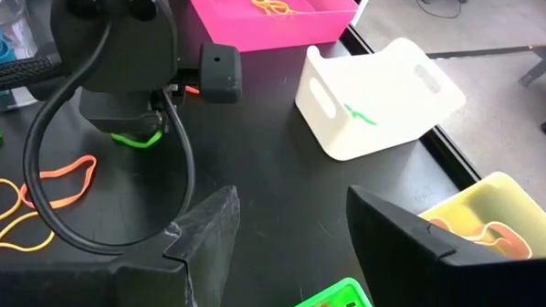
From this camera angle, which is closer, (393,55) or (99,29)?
(99,29)

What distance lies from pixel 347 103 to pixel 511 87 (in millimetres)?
2622

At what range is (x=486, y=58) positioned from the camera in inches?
98.07

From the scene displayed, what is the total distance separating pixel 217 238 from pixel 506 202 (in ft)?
1.310

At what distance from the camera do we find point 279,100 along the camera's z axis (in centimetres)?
42.2

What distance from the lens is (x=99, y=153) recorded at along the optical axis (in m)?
0.311

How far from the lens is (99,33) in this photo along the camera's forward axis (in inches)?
5.78

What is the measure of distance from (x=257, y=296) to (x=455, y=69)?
256.9 centimetres

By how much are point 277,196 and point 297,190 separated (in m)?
0.027

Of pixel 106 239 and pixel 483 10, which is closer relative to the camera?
pixel 106 239

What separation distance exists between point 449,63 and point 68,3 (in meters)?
2.708

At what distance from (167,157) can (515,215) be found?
1.332 feet

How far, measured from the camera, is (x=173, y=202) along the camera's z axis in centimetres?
30.1

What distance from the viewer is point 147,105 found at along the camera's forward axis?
22.1 cm

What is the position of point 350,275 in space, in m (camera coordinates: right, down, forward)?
(0.079, 0.125, 0.304)

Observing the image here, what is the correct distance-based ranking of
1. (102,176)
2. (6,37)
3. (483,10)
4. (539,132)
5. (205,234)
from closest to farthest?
(205,234) → (102,176) → (6,37) → (539,132) → (483,10)

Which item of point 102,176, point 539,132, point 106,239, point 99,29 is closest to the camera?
point 99,29

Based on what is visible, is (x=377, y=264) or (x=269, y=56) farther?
(x=269, y=56)

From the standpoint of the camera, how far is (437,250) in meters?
0.063

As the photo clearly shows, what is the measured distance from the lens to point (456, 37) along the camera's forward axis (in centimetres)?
257.5

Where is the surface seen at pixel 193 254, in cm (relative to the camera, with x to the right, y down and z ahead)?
(-1.6, 2.1, 6.0)

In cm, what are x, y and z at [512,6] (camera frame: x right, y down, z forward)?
(267.7, -163.6, 328.5)

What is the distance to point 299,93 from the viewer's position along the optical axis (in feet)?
1.337
